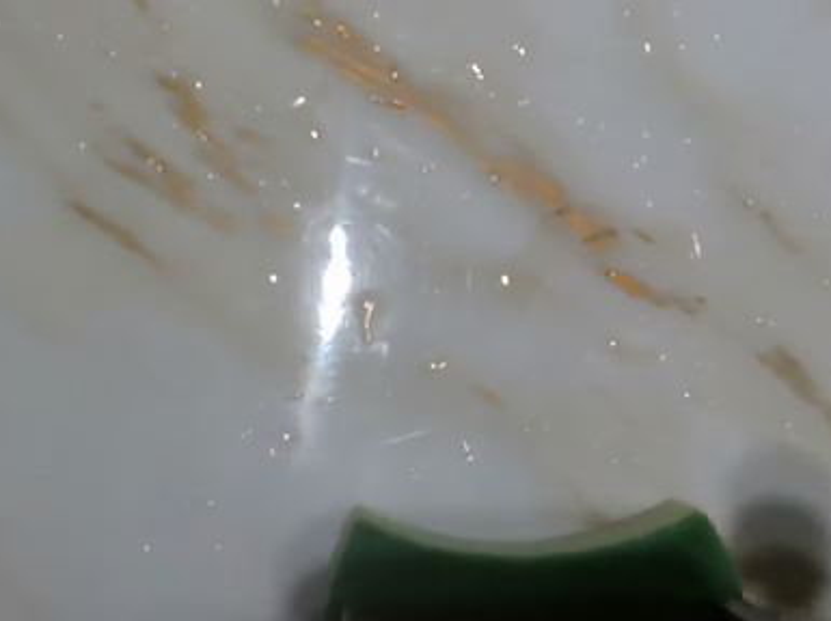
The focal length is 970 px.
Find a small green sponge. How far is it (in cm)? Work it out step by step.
Location: (648, 561)
Opposite edges: (330, 570), (722, 542)
Span in pixels = √((722 - 330)² + (570 - 542)²) = 393 px
Actual span ≈ 8.3 cm
Depth = focal length × actual span / span in pixels = 970 × 8.3 / 393 = 20.5 cm
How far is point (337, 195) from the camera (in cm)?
25.5
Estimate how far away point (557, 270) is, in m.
0.26
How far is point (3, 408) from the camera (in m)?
0.25
